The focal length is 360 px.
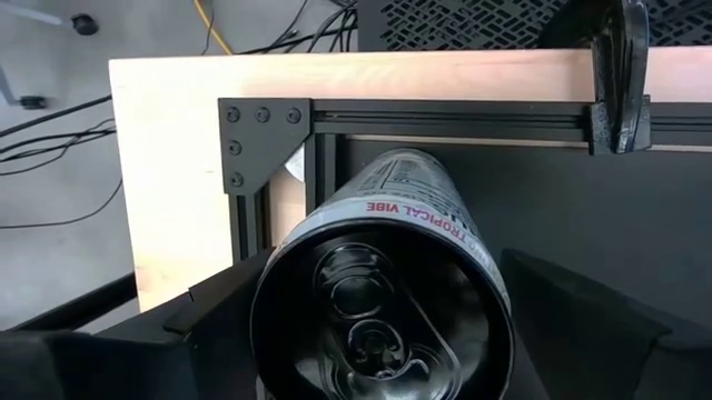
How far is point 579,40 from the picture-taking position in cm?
18.5

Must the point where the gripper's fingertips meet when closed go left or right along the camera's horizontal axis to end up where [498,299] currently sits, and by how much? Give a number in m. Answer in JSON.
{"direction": "right", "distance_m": 0.022}

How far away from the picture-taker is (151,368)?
0.05 metres

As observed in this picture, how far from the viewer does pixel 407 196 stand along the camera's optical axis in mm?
104

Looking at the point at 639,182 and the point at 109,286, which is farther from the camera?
the point at 109,286

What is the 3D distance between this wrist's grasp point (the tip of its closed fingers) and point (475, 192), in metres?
0.12

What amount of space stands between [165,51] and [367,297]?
4.447 ft

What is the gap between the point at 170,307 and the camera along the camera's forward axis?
6.7 centimetres

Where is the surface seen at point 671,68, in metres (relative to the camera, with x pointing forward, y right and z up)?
(0.177, 0.155, 0.067)

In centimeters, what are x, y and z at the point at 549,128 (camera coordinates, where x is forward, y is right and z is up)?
(18.3, 9.7, 3.8)

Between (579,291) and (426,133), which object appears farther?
(426,133)

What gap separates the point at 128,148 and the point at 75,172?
1408mm

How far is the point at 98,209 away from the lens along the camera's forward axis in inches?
53.31

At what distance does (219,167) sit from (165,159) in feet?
0.15

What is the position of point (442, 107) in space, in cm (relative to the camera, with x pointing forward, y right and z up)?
(19.0, 4.4, 5.1)

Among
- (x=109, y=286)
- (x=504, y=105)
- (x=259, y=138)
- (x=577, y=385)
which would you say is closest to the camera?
(x=577, y=385)

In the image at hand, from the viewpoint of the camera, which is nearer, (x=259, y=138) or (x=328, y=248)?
(x=328, y=248)

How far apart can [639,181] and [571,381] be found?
164 mm

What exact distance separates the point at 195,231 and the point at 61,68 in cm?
149.6

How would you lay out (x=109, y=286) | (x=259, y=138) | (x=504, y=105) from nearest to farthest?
(x=504, y=105), (x=259, y=138), (x=109, y=286)

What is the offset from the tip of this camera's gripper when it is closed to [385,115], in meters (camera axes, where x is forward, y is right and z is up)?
(0.091, 0.005, 0.068)

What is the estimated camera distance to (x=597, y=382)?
0.225 ft

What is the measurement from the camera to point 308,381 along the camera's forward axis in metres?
0.10

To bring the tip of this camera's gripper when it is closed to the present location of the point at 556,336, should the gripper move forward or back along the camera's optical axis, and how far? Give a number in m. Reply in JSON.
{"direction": "back", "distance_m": 0.030}

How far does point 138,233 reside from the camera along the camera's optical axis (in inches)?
11.14

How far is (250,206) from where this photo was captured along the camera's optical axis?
231 mm

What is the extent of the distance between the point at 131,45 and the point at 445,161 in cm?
137.7
